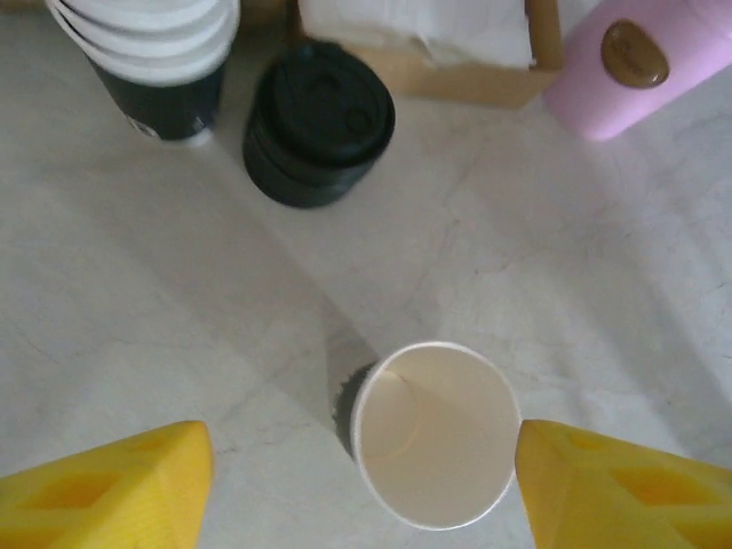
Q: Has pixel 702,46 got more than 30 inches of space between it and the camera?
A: no
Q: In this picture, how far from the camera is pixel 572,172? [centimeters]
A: ~41.0 centimeters
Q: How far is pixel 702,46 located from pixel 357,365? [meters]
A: ~0.325 meters
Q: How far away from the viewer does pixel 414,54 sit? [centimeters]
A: ~32.9 centimeters
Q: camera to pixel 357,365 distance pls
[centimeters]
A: ~32.1 centimeters
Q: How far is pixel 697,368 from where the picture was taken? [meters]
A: ~0.404 meters
